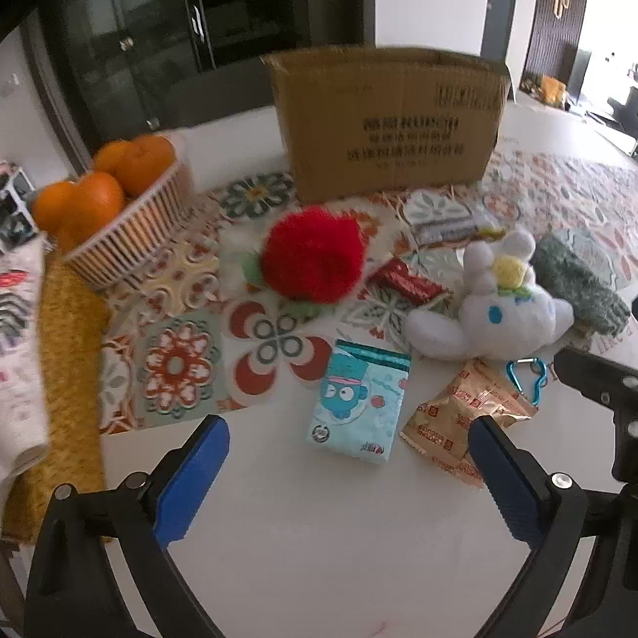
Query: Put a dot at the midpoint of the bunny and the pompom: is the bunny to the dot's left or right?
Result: right
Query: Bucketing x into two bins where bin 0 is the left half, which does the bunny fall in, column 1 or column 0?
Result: column 1
